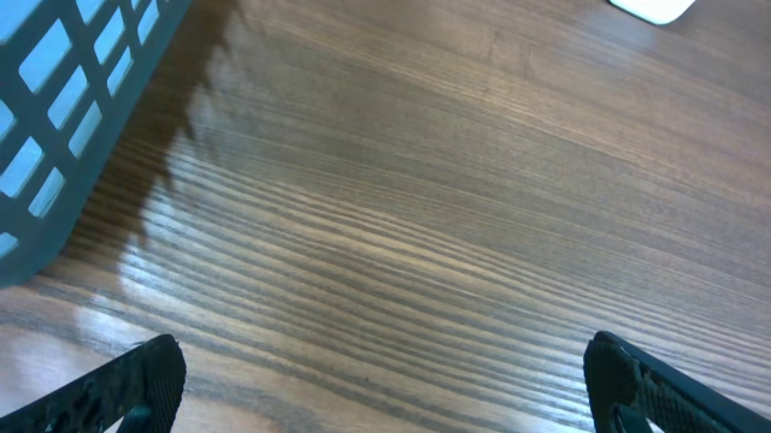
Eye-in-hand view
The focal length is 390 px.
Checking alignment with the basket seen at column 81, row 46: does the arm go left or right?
Left, judging by the image.
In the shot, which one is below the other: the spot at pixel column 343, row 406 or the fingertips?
In the shot, the spot at pixel column 343, row 406 is below the fingertips.
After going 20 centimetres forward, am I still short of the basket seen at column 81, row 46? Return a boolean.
False
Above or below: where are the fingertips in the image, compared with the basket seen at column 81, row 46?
In the image, the fingertips are below the basket seen at column 81, row 46.
